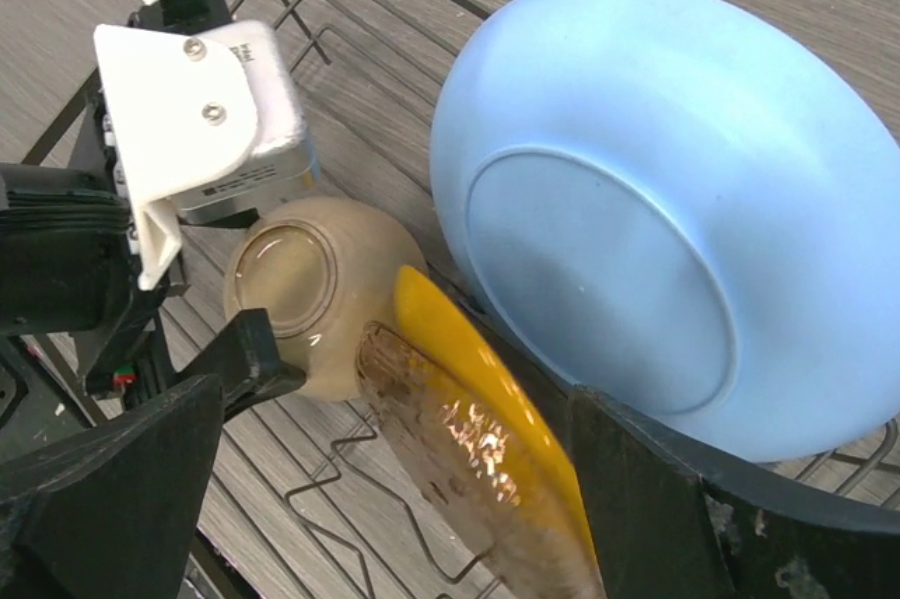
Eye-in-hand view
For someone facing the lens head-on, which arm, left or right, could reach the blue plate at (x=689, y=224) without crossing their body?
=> left
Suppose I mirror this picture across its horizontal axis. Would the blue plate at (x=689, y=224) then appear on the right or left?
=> right
